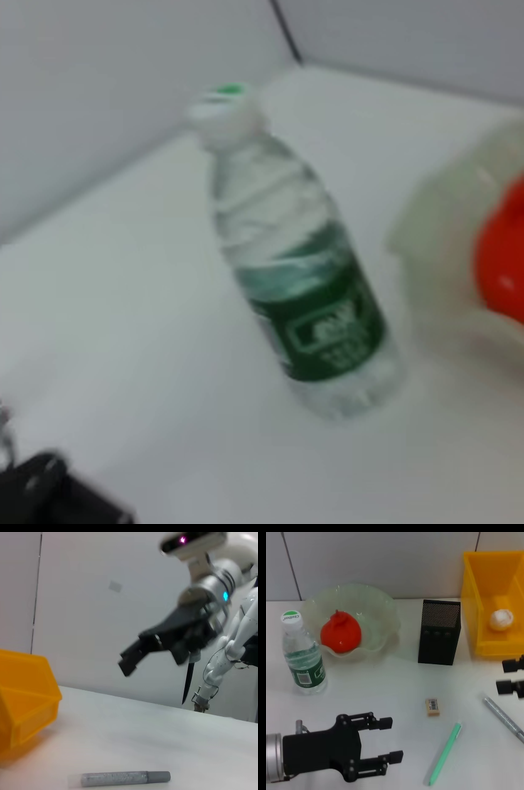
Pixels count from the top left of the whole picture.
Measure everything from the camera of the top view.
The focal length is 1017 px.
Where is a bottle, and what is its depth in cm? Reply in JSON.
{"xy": [297, 270], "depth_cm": 48.2}
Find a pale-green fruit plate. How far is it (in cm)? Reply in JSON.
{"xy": [429, 237], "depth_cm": 54.8}
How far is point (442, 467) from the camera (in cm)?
47.1
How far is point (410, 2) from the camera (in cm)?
78.9
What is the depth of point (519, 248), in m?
0.495
